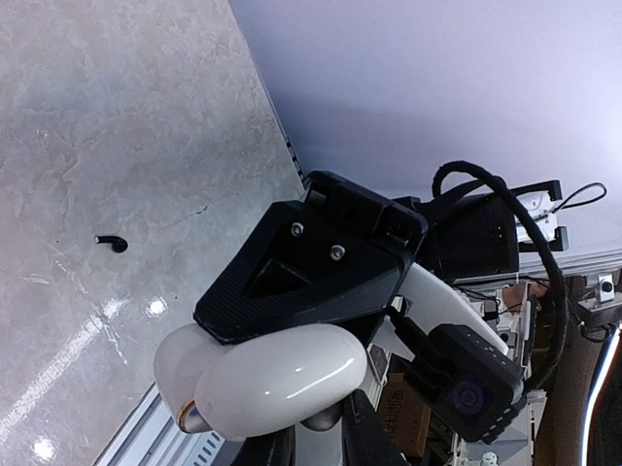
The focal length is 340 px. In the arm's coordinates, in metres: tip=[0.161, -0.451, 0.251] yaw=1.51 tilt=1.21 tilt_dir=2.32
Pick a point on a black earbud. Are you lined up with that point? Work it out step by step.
Black earbud: at (120, 245)
Spot straight below the gripper: (46, 344)
Gap right in the image: about 0.062 m
Gap up in the image: about 0.096 m
Image right, in the arm's axes = (cos(yaw), sin(yaw)) = (cos(1.51), sin(1.51)) = (0.061, 0.998)
Image up, in the arm's axes = (-sin(yaw), cos(yaw)) = (-0.998, 0.061)
Move = gap right * image right + gap up * image up = 0.062 * (0.061, 0.998) + 0.096 * (-0.998, 0.061) = (-0.092, 0.068) m
New position = tip + move = (0.161, -0.451) + (-0.092, 0.068) = (0.069, -0.383) m
Length of the move = sqrt((-0.092)^2 + 0.068^2) = 0.114 m
Lined up (within 0.02 m)? 0.114 >= 0.02, so no
